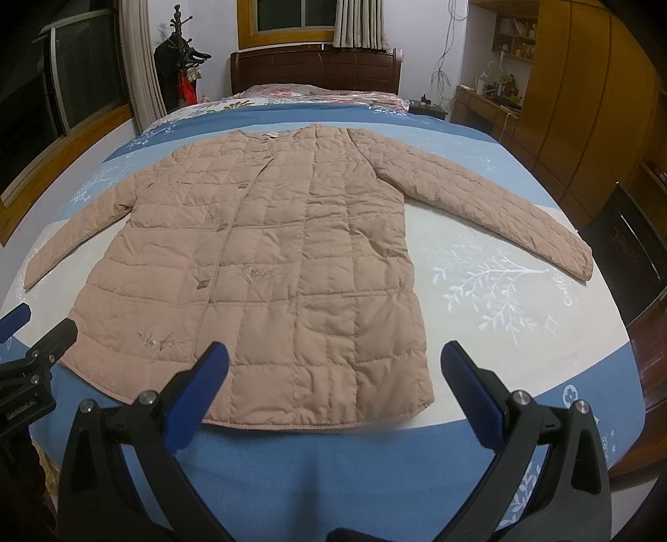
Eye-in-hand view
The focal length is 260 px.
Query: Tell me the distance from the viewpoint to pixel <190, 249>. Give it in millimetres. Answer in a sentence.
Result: Measured from the camera, pixel <190, 249> is 303 mm away.
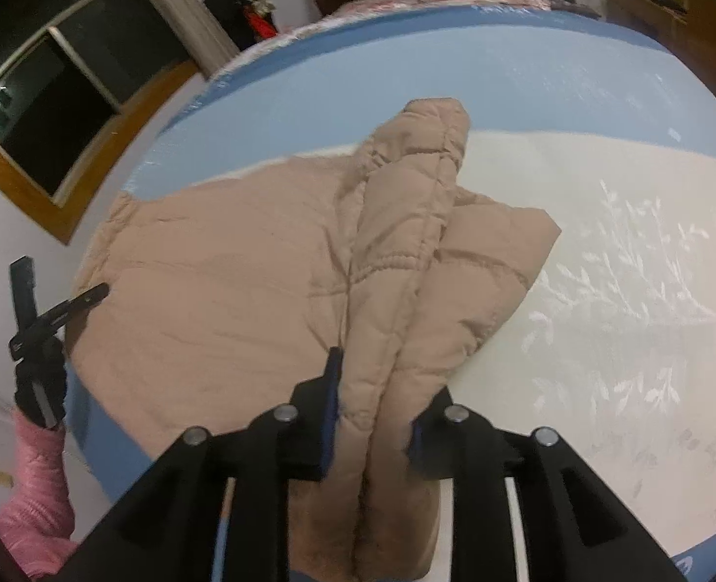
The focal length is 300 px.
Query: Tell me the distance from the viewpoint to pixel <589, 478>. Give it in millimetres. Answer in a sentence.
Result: Measured from the camera, pixel <589, 478> is 46 mm away.
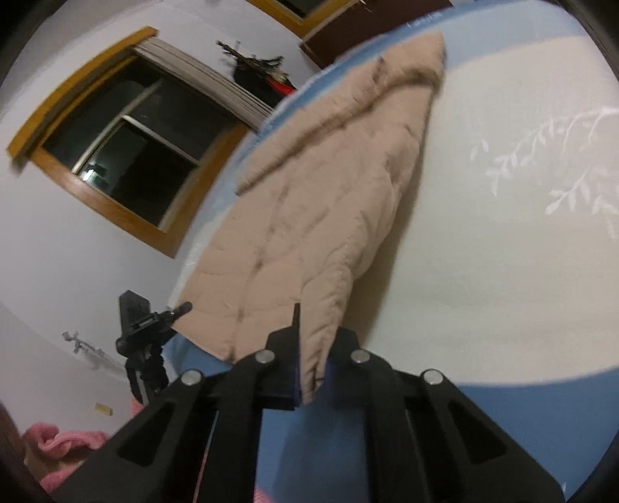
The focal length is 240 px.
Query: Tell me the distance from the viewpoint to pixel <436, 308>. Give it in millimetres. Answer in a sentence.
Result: Measured from the camera, pixel <436, 308> is 132 mm away.
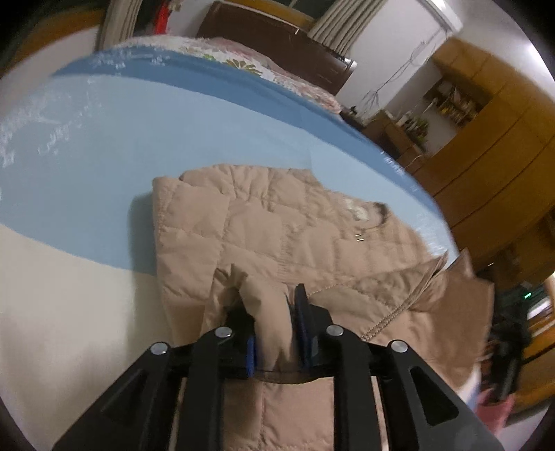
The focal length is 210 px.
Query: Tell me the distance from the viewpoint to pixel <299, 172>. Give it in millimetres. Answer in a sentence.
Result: Measured from the camera, pixel <299, 172> is 286 mm away.
